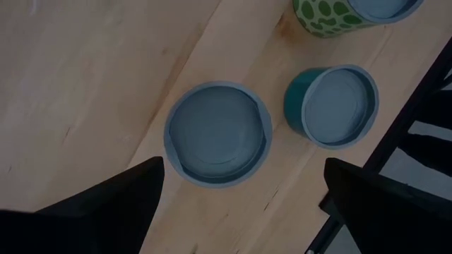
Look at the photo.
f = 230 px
Prompt: Moving sideways, through which edge could the small blue-grey-topped can at pixel (332,94) leave the frame only after the longer trip: left or right?
Response: left

Prompt: If the arm reached for the image centre instead of the small blue-grey-topped can at pixel (332,94), which way would it be off from the small blue-grey-topped can at pixel (332,94), left or right?
Response: left

